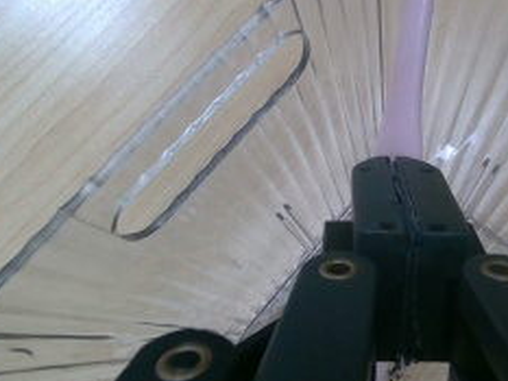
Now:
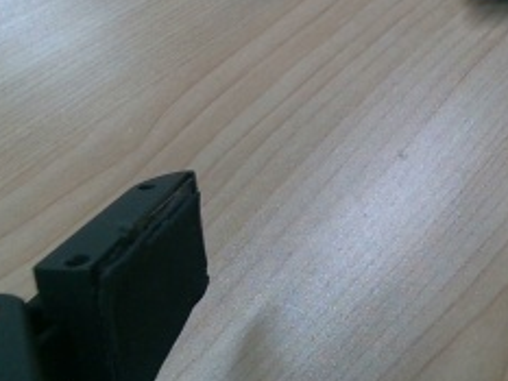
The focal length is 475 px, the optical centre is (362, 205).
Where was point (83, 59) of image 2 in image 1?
out of view
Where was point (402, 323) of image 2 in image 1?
out of view
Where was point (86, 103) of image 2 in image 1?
out of view
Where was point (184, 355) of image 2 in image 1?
out of view
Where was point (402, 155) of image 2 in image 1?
out of view
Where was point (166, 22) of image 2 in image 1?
out of view
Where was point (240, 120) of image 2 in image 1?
out of view
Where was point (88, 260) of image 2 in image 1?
on the gripper
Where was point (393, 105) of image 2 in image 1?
out of view
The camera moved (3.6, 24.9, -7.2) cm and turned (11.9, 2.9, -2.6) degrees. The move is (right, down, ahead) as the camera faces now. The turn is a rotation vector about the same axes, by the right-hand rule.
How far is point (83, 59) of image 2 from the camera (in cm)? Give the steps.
Same point in image 1: out of view, so can't triangulate
Estimated depth ≈ 17.6 cm
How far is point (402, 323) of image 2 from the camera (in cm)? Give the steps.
Same point in image 1: out of view, so can't triangulate
Estimated depth ≈ 12.9 cm
